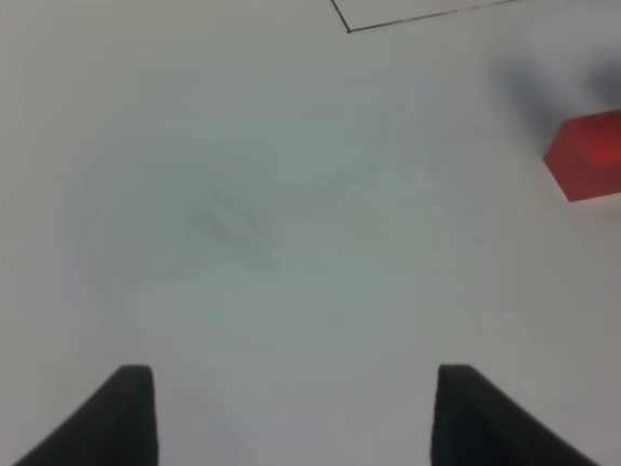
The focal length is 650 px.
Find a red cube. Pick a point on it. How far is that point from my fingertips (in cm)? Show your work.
Where the fingertips would meet: pixel (300, 387), depth ~ 12.4 cm
Red cube: pixel (589, 154), depth ~ 41.2 cm
Forward = object depth - fingertip depth = 41.2 - 12.4 = 28.8 cm
Right of the fingertips ~ 18.8 cm
Down from the fingertips ~ -7.6 cm
Total distance = sqrt(forward**2 + right**2 + down**2) = sqrt(28.8**2 + 18.8**2 + (-7.6)**2) = 35.2 cm
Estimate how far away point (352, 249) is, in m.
0.413
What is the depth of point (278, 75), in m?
0.503
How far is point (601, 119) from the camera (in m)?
0.421
